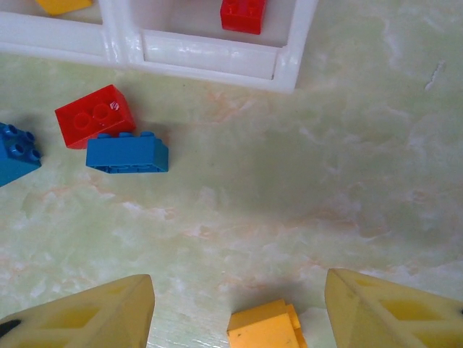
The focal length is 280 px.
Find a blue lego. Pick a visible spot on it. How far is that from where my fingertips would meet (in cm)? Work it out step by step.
Where the fingertips would meet: at (238, 285), depth ≈ 9.3 cm
Blue lego: at (126, 154), depth ≈ 18.9 cm
Forward = object depth − fingertip depth = 18.9 − 9.3 = 9.6 cm
Right of the fingertips ≈ -7.4 cm
Down from the fingertips ≈ -5.0 cm
Straight-line distance = √(forward² + right² + down²) = √(9.6² + (-7.4)² + (-5.0)²) = 13.1 cm
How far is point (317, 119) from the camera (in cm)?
21.4
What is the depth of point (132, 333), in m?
0.077
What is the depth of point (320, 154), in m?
0.210
